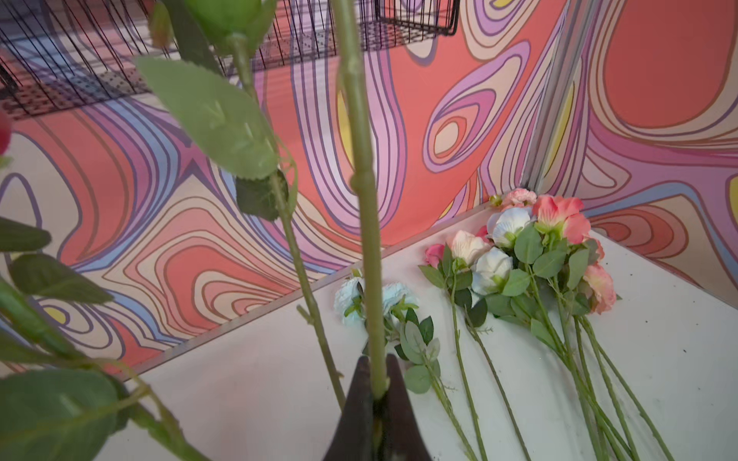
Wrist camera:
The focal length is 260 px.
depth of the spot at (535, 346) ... 37.8 centimeters
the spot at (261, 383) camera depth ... 39.4 centimeters
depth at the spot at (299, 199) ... 44.7 centimeters
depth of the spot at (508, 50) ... 46.9 centimeters
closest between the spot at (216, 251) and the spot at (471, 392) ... the spot at (471, 392)
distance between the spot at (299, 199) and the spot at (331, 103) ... 15.6 centimeters
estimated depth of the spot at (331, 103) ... 39.3 centimeters
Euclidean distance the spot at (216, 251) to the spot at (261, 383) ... 20.7 centimeters
